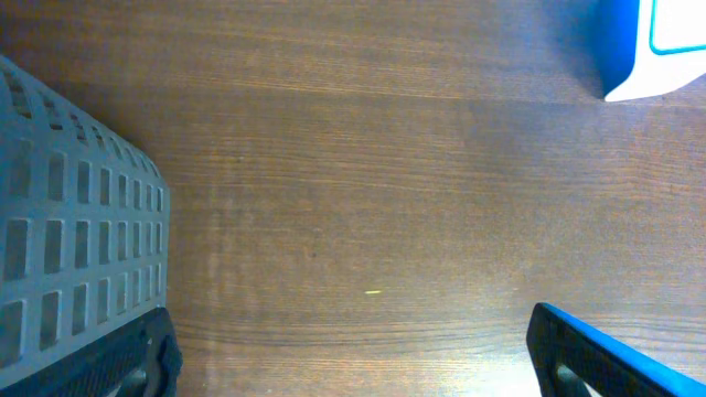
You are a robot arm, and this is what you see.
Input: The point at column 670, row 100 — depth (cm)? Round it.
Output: About 41 centimeters.
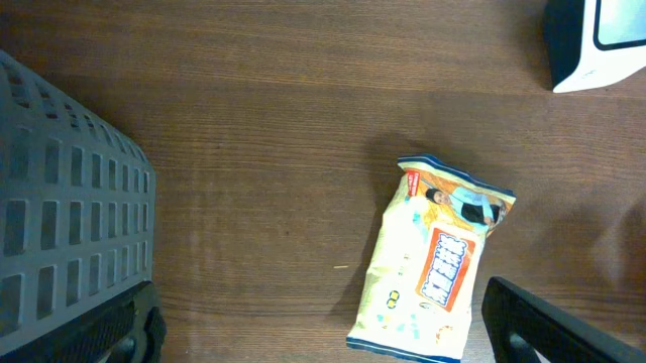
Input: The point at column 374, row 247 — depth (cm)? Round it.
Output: About 38 centimeters.
